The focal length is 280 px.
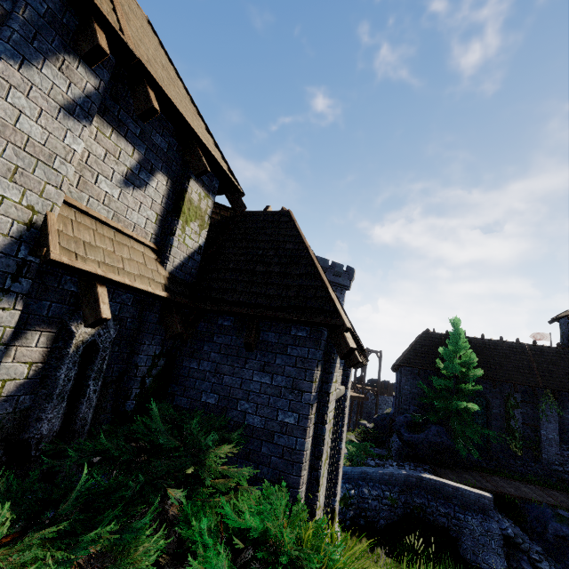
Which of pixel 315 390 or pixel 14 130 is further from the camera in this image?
pixel 315 390

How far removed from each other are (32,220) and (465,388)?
23.7 metres

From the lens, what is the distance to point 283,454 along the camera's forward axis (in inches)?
189

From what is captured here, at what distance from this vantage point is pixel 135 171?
4.71 m

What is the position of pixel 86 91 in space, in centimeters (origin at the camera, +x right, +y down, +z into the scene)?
(-255, -250, 367)

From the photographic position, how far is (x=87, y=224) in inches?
155

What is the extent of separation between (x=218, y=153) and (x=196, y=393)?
5.33m

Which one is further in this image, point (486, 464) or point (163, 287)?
point (486, 464)

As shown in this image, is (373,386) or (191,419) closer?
(191,419)

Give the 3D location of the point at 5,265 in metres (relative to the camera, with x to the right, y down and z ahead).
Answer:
(-2.97, -0.20, 3.03)

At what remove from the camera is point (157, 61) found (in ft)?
17.4

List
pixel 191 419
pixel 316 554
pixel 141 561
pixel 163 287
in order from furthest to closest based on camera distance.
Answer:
pixel 163 287 → pixel 191 419 → pixel 316 554 → pixel 141 561

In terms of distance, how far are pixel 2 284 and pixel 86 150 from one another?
208cm

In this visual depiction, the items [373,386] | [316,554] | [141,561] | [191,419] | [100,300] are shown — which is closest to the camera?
[141,561]

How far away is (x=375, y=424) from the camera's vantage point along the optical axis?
2864 centimetres

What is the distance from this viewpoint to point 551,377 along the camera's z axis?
20.4 meters

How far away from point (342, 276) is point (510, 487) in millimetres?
27573

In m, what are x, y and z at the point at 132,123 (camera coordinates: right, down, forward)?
(-2.45, -2.60, 4.59)

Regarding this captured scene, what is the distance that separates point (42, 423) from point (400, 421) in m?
21.0

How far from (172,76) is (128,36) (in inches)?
81.8

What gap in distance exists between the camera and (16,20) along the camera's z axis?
296 centimetres

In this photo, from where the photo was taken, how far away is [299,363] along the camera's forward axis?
5137mm

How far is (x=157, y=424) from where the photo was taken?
12.4ft
